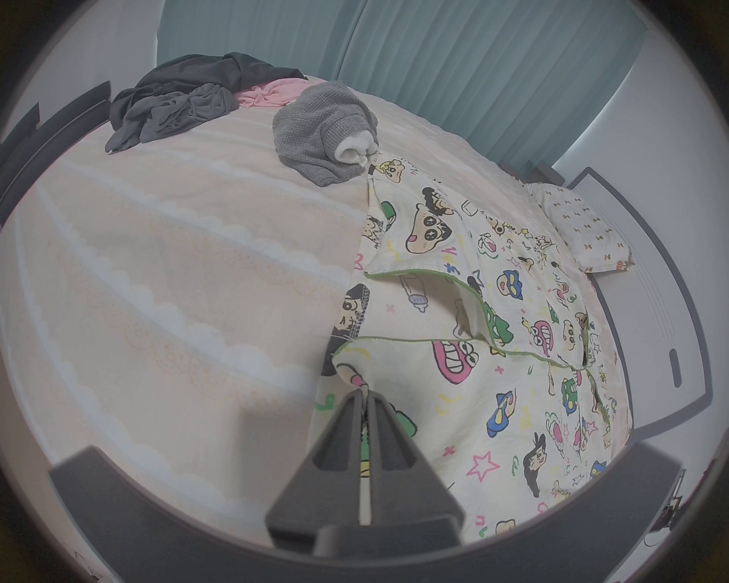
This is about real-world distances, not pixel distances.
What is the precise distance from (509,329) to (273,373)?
0.716ft

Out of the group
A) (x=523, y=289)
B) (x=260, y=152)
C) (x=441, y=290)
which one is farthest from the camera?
(x=523, y=289)

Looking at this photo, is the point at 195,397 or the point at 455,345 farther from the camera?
the point at 455,345

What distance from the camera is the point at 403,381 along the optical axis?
0.113 metres

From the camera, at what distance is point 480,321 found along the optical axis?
0.143 metres

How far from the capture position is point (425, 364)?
123mm

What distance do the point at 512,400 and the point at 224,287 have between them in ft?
0.748

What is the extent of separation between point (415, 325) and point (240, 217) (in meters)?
0.164

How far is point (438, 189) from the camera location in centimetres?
24.3

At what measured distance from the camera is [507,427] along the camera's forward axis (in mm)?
105

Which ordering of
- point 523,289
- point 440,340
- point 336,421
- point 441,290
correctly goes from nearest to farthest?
point 336,421
point 440,340
point 441,290
point 523,289

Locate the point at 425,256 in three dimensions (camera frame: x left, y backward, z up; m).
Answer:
(-0.048, -0.144, 0.026)

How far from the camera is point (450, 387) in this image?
0.387 ft

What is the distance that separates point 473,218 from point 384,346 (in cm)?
24.4

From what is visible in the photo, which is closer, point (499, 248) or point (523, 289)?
point (523, 289)

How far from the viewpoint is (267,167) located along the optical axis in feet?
0.603

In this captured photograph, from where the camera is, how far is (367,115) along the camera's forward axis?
218mm

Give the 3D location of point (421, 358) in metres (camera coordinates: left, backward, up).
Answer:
(-0.039, -0.125, -0.044)

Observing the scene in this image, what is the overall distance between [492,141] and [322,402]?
1.755 metres

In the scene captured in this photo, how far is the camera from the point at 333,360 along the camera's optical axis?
0.108 meters

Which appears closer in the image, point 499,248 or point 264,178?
point 264,178

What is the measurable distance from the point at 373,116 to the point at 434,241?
0.786 ft

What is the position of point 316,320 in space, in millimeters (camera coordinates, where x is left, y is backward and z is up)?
(29, -121, -18)
